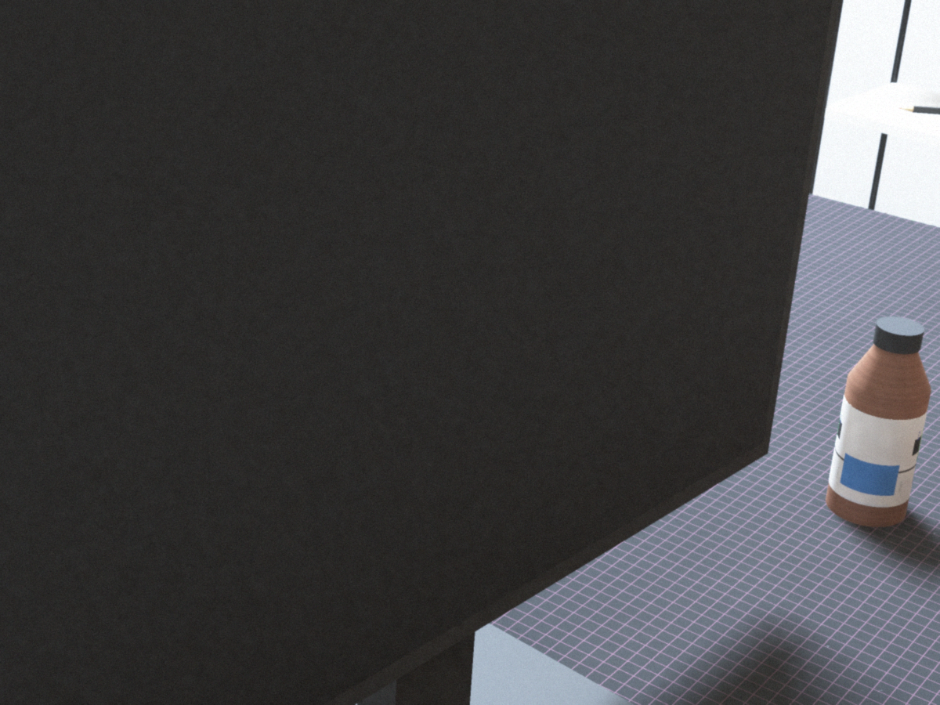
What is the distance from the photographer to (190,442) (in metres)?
0.540

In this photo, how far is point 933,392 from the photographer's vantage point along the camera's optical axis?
119.4 cm

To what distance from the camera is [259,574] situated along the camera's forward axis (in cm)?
59.2

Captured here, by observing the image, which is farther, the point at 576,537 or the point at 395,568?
the point at 576,537

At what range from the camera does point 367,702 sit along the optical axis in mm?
725

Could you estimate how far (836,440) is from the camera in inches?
39.59

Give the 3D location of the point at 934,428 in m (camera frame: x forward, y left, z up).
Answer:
(1.138, -0.347, -0.057)

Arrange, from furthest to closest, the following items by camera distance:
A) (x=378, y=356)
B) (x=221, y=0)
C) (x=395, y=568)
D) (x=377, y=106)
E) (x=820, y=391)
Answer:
(x=820, y=391) → (x=395, y=568) → (x=378, y=356) → (x=377, y=106) → (x=221, y=0)

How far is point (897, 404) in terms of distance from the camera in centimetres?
96.2

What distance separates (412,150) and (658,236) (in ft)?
0.632

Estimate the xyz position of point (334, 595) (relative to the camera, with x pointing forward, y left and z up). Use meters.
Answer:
(0.632, 0.056, -0.101)

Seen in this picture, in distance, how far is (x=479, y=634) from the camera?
84.7 centimetres

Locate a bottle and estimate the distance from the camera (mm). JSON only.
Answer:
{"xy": [880, 428], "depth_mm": 971}

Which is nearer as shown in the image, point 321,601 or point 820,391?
point 321,601

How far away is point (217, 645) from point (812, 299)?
885 mm

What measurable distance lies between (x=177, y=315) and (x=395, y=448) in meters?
0.144

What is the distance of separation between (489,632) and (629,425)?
6.24 inches

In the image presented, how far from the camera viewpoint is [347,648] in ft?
2.136
